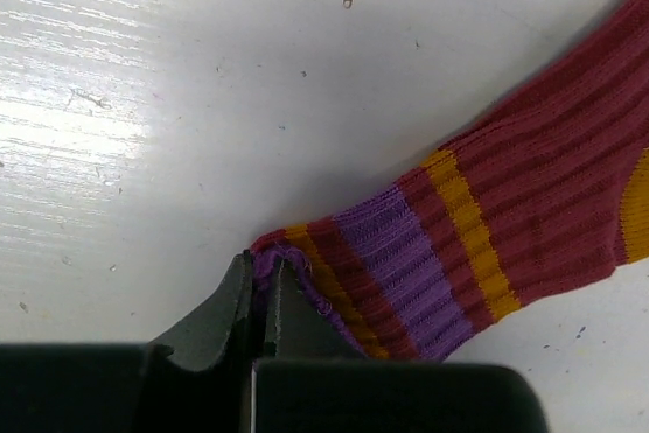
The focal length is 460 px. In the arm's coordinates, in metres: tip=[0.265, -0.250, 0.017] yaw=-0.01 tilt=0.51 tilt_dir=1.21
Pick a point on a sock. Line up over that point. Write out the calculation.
Sock: at (525, 210)
Spot straight below the gripper: (264, 253)
Gap right in the image ≈ 0.089 m
Gap up in the image ≈ 0.016 m
Image right, in the arm's axes = (cos(yaw), sin(yaw)) = (cos(-0.01), sin(-0.01)) = (1.000, -0.010)
Image up, in the arm's axes = (-sin(yaw), cos(yaw)) = (0.010, 1.000)
Move = gap right × image right + gap up × image up = 0.089 × (1.000, -0.010) + 0.016 × (0.010, 1.000) = (0.089, 0.015) m
Goal = tip + move = (0.265, -0.250) + (0.089, 0.015) = (0.354, -0.235) m
Length of the move = √(0.089² + 0.015²) = 0.090 m
Lined up already (within 0.02 m)? 0.090 ≥ 0.02, so no
